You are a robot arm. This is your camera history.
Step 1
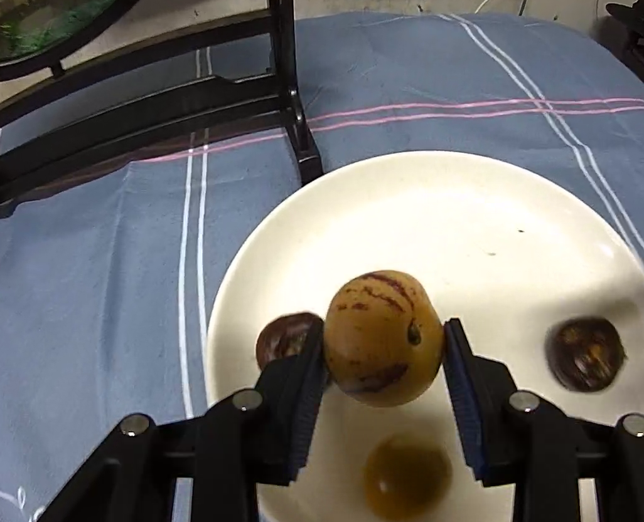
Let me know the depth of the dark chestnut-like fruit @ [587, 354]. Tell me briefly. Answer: Around 0.161m.
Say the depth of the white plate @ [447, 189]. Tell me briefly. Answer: It's roughly 0.239m from the lens.
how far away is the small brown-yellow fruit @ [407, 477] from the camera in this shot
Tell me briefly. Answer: Its depth is about 0.135m.
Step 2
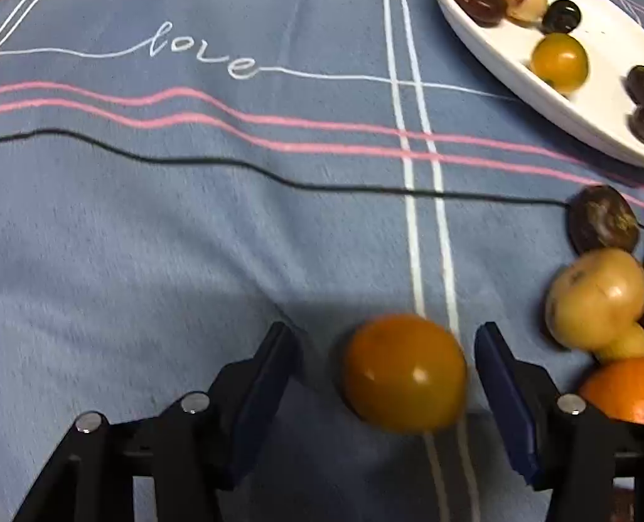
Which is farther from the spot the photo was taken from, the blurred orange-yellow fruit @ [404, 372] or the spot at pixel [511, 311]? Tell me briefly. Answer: It's the spot at pixel [511, 311].
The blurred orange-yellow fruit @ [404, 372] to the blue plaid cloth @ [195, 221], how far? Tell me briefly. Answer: Straight line: 0.095m.
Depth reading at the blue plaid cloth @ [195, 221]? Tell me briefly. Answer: 0.143m, roughly.
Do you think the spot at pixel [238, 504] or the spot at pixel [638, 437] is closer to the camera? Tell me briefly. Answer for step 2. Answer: That's the spot at pixel [638, 437].
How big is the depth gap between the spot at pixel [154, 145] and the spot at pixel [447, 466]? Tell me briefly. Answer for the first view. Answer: Looks like 0.173m.
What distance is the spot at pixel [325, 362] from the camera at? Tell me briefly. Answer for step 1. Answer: 0.110m.
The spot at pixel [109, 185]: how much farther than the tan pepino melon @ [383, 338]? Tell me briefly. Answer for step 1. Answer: Around 0.186m, I think.
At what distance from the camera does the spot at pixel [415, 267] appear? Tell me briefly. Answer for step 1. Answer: 0.227m from the camera.
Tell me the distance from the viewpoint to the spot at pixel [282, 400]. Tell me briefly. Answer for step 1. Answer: 0.085m.
